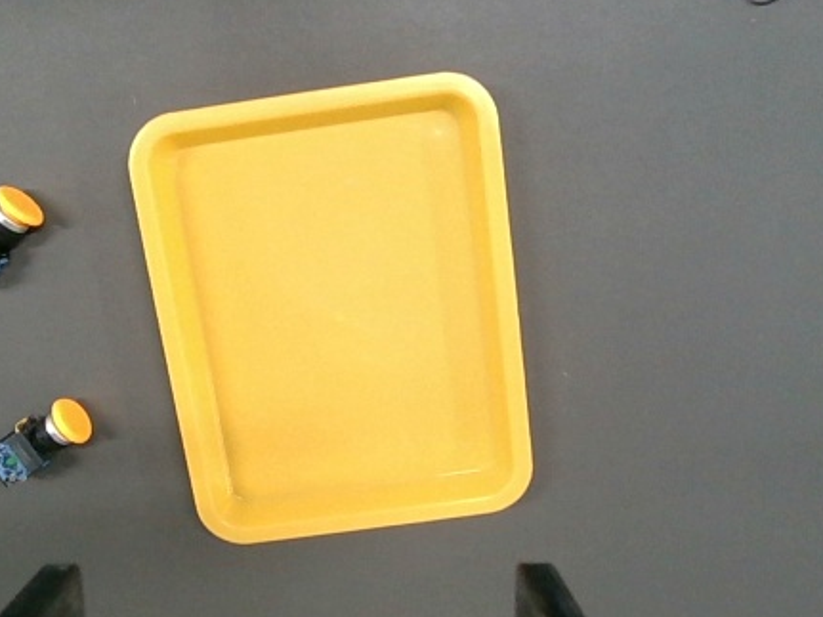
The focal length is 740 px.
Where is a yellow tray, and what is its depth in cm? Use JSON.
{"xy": [333, 302], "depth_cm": 57.2}
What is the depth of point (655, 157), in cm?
54.6
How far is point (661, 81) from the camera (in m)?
0.54
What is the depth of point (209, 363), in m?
0.58
